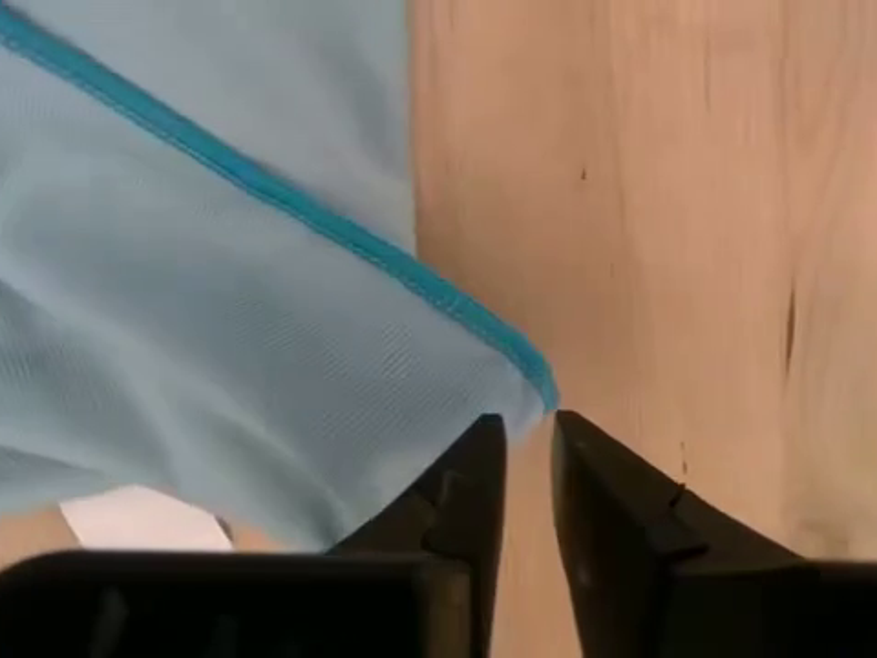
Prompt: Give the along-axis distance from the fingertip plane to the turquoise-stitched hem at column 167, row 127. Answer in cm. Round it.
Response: 6 cm

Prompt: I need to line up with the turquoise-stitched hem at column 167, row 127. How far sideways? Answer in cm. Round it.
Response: left by 9 cm

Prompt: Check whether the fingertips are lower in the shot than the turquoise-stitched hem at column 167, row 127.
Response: yes

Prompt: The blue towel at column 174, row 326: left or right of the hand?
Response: left

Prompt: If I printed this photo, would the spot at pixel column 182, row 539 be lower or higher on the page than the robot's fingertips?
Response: lower

